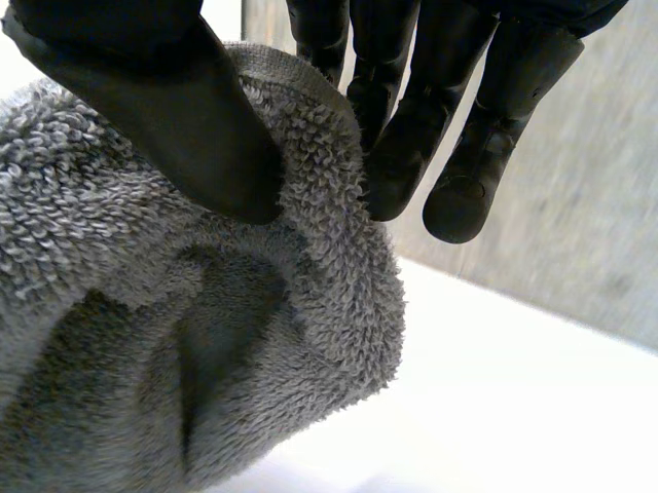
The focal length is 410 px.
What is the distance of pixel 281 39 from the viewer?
32.37 inches

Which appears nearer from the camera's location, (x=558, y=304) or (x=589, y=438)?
(x=589, y=438)

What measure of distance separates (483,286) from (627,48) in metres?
0.358

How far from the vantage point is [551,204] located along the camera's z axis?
55.4 centimetres

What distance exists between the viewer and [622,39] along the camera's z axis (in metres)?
0.466

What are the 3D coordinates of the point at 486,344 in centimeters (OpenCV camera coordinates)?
(20.3, 12.8, 50.8)

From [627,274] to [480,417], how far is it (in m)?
0.289

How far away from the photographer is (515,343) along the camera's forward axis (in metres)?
0.516

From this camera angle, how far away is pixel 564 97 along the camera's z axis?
0.517 metres

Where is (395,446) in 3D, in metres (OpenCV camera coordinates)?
(0.063, 0.184, 0.364)

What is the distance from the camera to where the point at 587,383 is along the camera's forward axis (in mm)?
455

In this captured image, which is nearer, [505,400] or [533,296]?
[505,400]

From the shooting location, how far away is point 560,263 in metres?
0.562

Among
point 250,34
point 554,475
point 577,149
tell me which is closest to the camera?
point 554,475

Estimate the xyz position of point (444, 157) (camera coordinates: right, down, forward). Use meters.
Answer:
(0.189, -0.136, 0.643)

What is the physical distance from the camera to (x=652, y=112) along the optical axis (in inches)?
18.22

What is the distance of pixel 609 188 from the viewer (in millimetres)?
505

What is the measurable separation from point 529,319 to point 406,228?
9.77 inches

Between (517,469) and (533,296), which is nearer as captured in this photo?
(517,469)

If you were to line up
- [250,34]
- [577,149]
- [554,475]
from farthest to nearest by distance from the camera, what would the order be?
[250,34] > [577,149] > [554,475]

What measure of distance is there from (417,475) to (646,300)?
1.265 ft

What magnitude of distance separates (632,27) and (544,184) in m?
0.198

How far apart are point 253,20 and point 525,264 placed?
0.730 m
